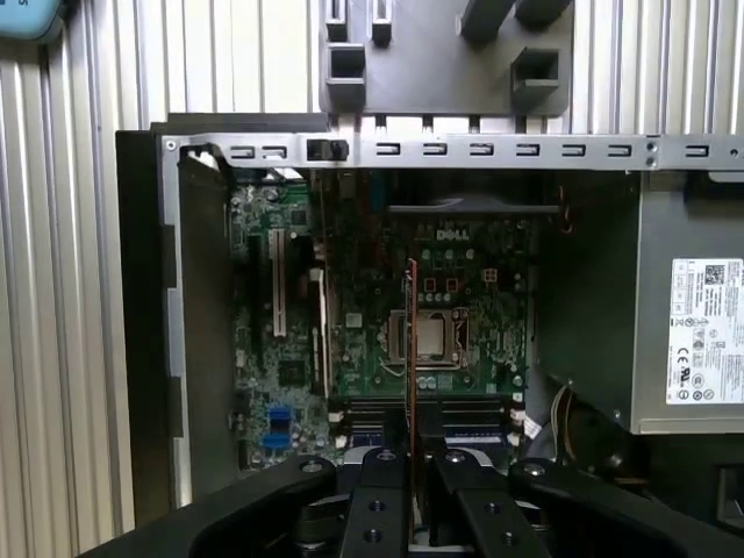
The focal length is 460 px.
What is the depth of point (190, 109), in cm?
37.9
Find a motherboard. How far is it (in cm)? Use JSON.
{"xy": [323, 256], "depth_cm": 31.6}
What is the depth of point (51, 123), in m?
0.380
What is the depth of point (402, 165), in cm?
21.7
